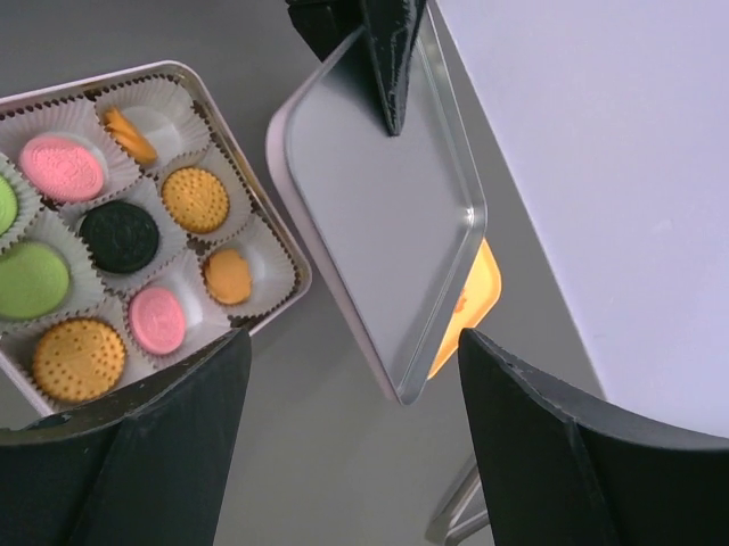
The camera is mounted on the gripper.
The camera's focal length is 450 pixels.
To drop the pink cookie at (57, 164) out of the shot soonest, which way should the camera pan, right or left?
[1] left
[2] right

2

Of two statements, 'the green cookie at (34, 273) is left of the centre' and 'the green cookie at (34, 273) is right of the centre', which is true, the first or the second?
[1] the first
[2] the second

1

Turning the photo upside down by spinning it 180 degrees, on which side would the green cookie at (34, 273) appear, right or left?
[1] left
[2] right

2

